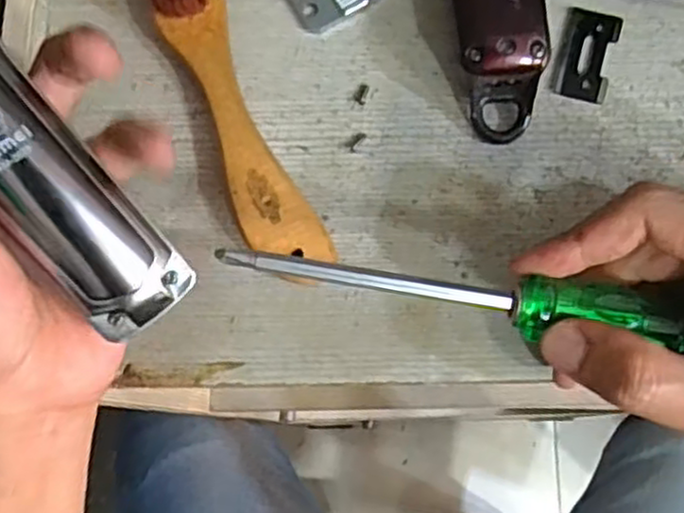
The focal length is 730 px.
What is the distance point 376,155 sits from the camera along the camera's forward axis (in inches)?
12.01

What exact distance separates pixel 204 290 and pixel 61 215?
3.02 inches

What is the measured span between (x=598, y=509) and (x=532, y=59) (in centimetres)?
48.1

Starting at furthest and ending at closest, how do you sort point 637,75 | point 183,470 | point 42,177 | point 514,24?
point 183,470
point 637,75
point 514,24
point 42,177

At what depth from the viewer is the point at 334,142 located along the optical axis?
1.012 ft

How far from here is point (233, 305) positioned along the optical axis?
297mm

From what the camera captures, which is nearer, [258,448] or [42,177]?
[42,177]

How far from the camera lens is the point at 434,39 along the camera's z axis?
0.31 metres

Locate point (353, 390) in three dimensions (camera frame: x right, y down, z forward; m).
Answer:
(0.010, 0.102, 0.554)

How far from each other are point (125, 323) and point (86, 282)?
0.02m

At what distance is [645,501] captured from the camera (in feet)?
1.97

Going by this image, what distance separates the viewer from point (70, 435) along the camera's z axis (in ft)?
0.90

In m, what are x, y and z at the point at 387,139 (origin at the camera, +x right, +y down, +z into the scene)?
(0.020, -0.049, 0.306)

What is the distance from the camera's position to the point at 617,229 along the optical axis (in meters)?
0.22

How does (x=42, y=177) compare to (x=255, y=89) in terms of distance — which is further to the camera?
(x=255, y=89)

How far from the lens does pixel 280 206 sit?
0.29m

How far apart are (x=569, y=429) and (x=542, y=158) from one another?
933mm

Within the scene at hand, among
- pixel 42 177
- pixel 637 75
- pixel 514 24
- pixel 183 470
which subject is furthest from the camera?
pixel 183 470

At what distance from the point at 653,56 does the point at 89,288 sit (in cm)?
24.1

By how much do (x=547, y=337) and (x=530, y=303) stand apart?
0.01 m

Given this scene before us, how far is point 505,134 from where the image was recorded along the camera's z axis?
0.30 m

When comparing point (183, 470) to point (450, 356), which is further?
point (183, 470)

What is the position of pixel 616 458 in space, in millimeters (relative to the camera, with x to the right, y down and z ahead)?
(263, 194, 675)
